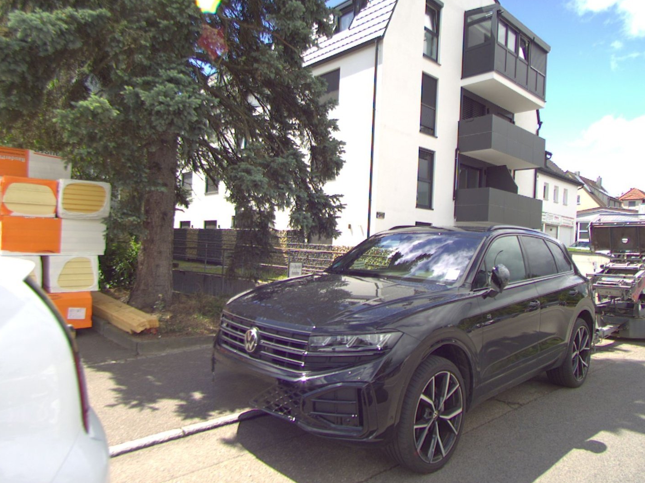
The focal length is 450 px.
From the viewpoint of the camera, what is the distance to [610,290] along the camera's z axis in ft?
25.0

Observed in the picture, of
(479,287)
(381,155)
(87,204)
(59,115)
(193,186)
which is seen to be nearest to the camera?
(479,287)

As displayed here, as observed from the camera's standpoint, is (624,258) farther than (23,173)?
Yes

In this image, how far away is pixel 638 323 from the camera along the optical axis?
7.57m

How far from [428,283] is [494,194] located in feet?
52.3

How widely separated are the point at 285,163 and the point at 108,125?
223 cm

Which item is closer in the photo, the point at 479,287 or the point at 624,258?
the point at 479,287

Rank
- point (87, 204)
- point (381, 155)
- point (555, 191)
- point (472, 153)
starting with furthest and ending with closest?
point (555, 191) → point (472, 153) → point (381, 155) → point (87, 204)

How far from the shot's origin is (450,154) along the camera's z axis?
18666mm

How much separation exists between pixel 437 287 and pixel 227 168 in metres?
3.51

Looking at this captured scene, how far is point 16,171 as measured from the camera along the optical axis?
6663mm

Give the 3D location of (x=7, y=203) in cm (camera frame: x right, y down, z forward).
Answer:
(-397, -46, 561)

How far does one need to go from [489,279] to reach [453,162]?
52.5ft

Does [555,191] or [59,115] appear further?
[555,191]

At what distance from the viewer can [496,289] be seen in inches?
143

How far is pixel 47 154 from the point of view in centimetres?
686

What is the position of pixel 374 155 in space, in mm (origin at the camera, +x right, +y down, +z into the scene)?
(1806, -2887, 15740)

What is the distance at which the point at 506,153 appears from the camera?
63.9ft

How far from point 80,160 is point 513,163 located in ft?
67.1

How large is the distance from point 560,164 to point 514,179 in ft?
87.4

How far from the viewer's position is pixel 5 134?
711 cm

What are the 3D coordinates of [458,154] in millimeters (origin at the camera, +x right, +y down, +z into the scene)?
(5692, -3505, 18923)

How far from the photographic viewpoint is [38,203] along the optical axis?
5.83 m
